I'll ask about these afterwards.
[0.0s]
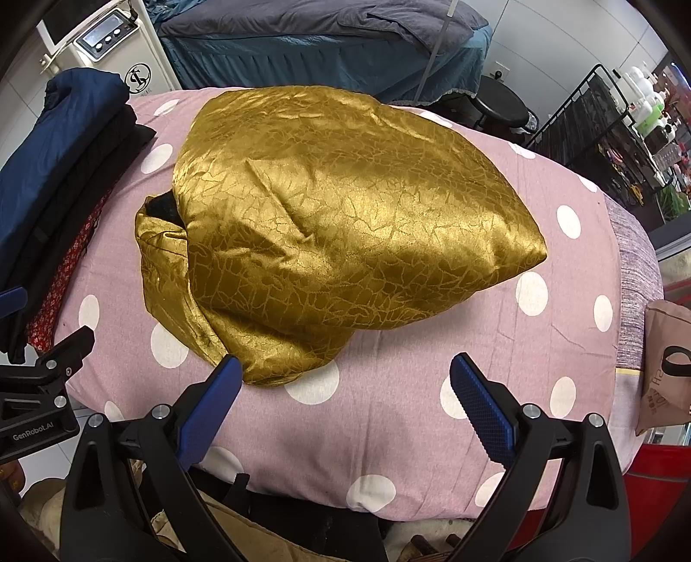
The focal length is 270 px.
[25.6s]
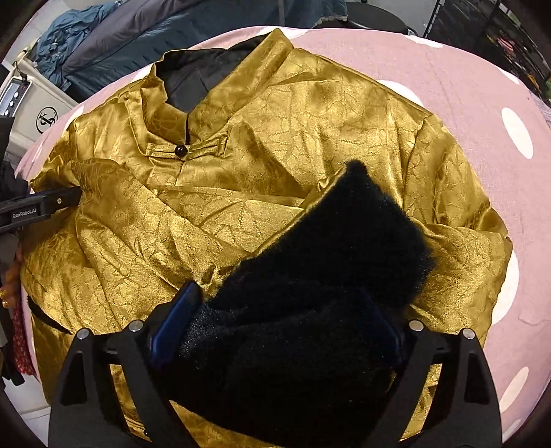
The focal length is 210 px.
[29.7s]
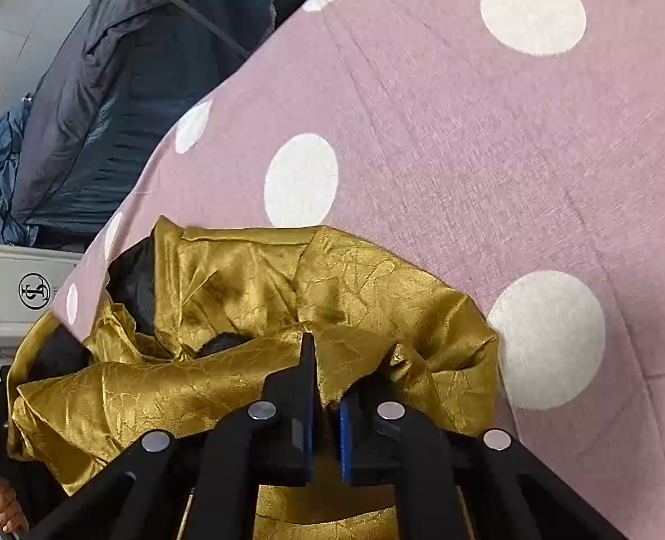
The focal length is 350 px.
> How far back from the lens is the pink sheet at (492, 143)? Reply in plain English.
Its depth is about 0.152 m.
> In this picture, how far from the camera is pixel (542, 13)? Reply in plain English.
0.124 m or so.
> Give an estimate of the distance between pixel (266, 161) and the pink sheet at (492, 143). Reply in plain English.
They're about 0.155 m apart.
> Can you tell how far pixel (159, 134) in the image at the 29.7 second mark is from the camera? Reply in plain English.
I'd say 0.856 m.
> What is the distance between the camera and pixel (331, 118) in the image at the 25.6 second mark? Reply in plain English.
About 0.110 m.
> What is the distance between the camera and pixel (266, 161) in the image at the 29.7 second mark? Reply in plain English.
It's 0.237 m away.
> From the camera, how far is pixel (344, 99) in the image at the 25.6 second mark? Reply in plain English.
I'd estimate 0.110 m.
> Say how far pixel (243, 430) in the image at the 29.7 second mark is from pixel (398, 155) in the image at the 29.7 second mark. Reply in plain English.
Looks like 0.159 m.
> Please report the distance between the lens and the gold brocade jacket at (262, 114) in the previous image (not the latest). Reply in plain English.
That's 0.115 m.
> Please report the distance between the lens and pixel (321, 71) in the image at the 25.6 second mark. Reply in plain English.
Roughly 0.115 m.
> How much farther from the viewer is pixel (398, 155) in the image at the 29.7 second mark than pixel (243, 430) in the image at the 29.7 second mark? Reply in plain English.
My estimate is 0.111 m.
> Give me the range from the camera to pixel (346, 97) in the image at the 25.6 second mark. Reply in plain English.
About 0.110 m.
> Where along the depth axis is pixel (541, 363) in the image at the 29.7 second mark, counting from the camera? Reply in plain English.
That's 0.138 m.
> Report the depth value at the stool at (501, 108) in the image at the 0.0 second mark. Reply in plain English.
The stool at (501, 108) in the image at the 0.0 second mark sits about 0.763 m away.
